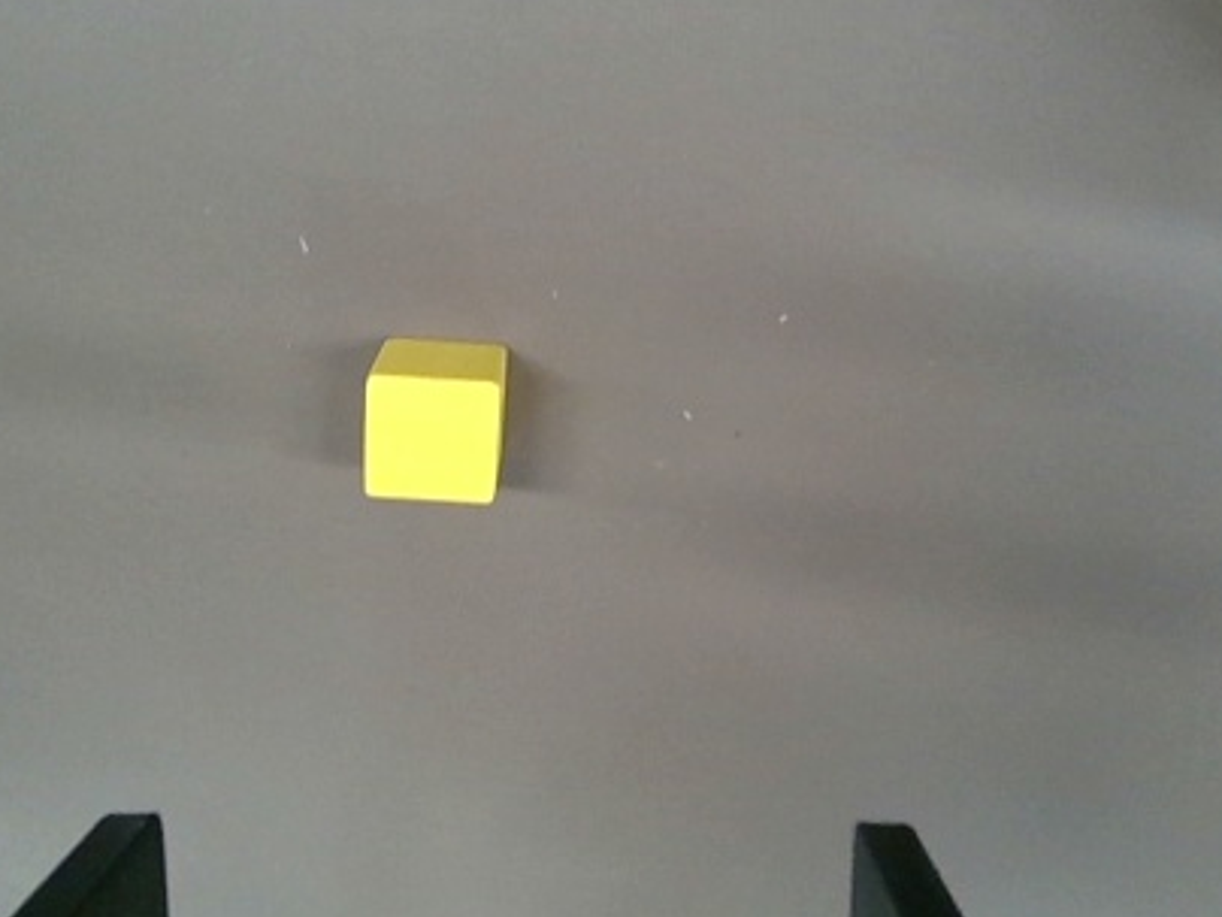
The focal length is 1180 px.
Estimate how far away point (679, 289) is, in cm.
46.6
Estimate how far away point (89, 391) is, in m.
0.487
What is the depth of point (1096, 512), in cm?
49.8
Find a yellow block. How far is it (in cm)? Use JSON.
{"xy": [431, 443], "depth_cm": 43.9}
